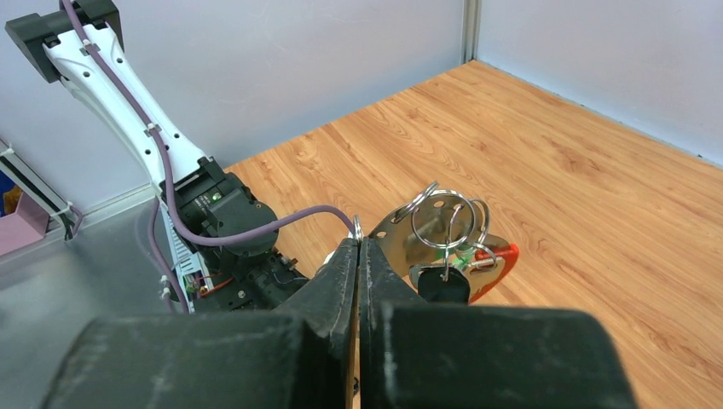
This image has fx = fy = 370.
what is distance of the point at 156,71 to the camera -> 26.0 inches.
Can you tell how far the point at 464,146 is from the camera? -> 28.4 inches.
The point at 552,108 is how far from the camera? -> 30.1 inches.
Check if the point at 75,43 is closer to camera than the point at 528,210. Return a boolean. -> True
